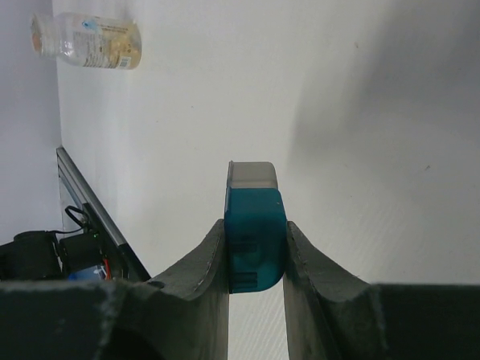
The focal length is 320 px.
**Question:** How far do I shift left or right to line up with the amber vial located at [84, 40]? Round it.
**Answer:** 7 inches to the left

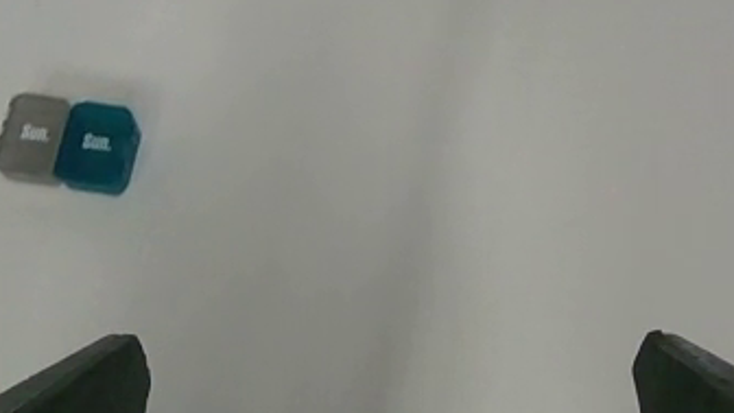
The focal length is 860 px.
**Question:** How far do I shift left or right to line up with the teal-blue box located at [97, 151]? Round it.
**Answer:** 5 inches to the left

